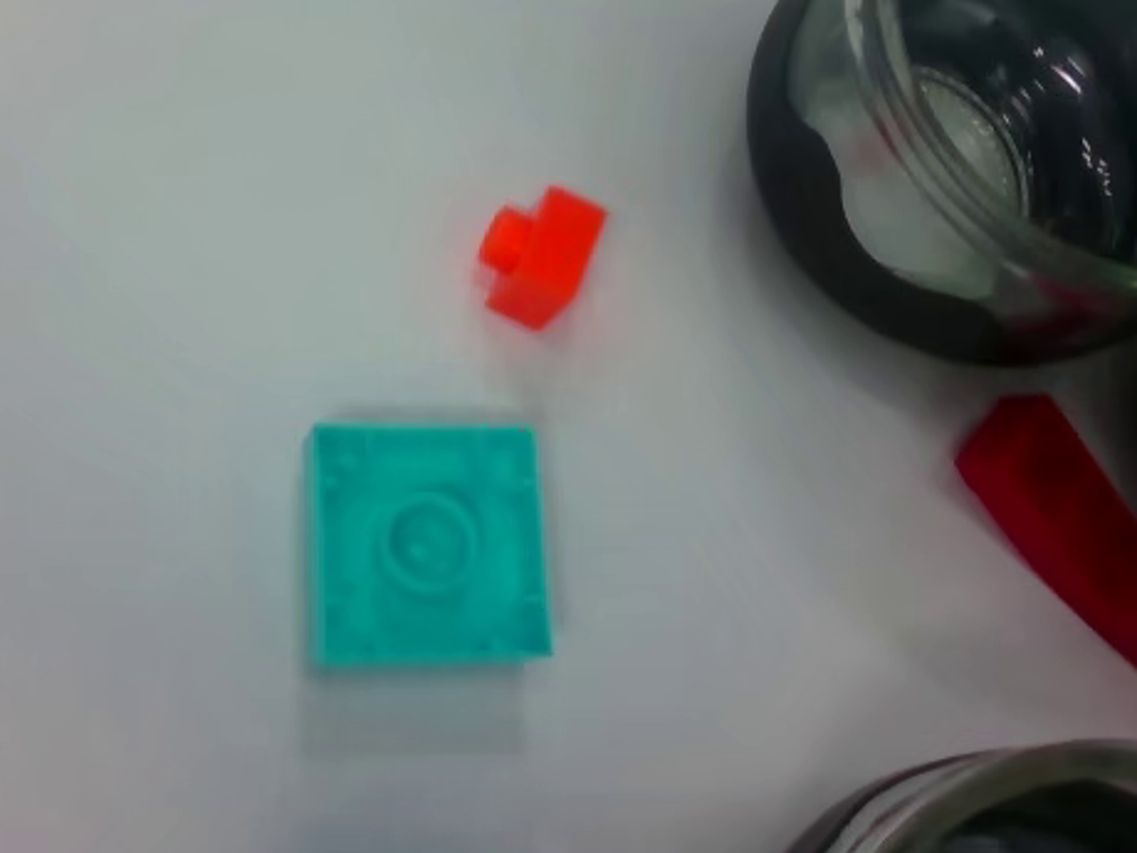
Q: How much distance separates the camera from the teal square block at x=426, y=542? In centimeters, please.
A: 21 cm
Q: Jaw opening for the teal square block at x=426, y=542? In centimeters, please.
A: 3 cm
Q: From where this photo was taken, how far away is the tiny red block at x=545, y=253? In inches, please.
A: 9 in
